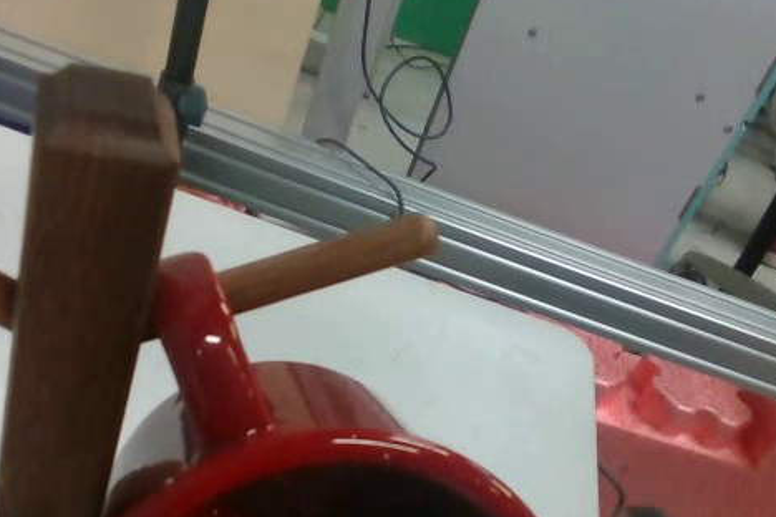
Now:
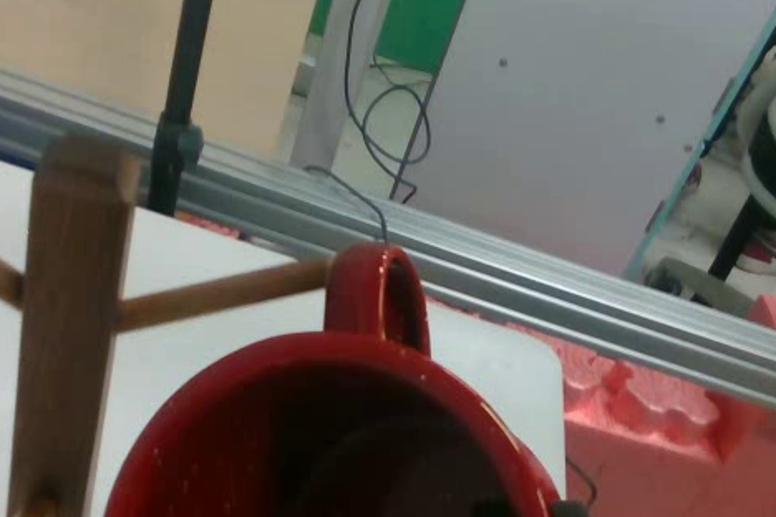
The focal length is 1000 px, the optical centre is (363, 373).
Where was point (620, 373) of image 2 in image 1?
[647, 370]
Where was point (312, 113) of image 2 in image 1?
[325, 87]
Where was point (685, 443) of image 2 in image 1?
[714, 446]
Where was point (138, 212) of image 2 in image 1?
hidden
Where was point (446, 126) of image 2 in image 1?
[470, 101]
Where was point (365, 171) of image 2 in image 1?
[381, 147]
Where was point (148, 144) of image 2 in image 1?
hidden
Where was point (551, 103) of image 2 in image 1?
[583, 78]
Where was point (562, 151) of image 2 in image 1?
[593, 130]
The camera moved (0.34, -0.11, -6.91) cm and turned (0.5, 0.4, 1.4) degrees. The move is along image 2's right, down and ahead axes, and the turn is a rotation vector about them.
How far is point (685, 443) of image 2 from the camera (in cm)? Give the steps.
Match in image 1: (714, 446)
Lens distortion: small
Without the rotation = (714, 446) rotated by (-0.5, -0.4, -1.4) degrees = (708, 446)
Parallax in x = 708 − 685 = 23 px
Pixels from centre = 708 − 363 = 345 px
Depth = (focal length × move right − pixels from centre × move ahead) / parallax = (1000 × 0.34 − 345 × (-6.91)) / 23 = (340 − (-2383.95)) / 23 = 2723.95 / 23 = 118.4 cm
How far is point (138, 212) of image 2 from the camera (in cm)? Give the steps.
Match in image 1: hidden, so can't triangulate
Depth by eye ≈ 79.2 cm
